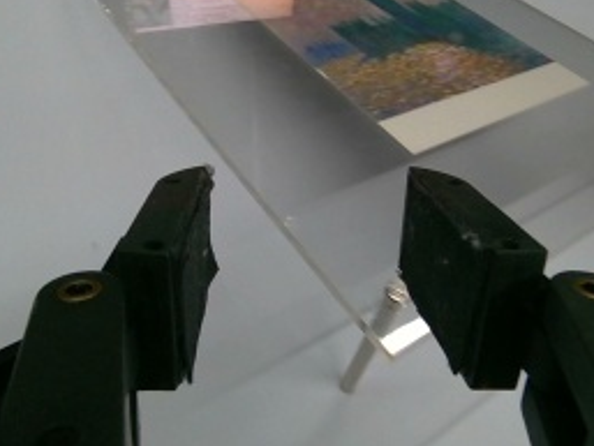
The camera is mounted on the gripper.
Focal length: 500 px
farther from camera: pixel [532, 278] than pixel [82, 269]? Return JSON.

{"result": false}

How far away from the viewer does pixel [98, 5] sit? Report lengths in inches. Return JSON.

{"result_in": 10.9}

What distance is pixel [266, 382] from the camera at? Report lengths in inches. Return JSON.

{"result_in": 7.6}

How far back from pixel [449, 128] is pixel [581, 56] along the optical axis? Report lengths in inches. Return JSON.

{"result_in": 6.5}

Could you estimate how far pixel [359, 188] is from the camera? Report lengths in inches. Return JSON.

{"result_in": 10.1}

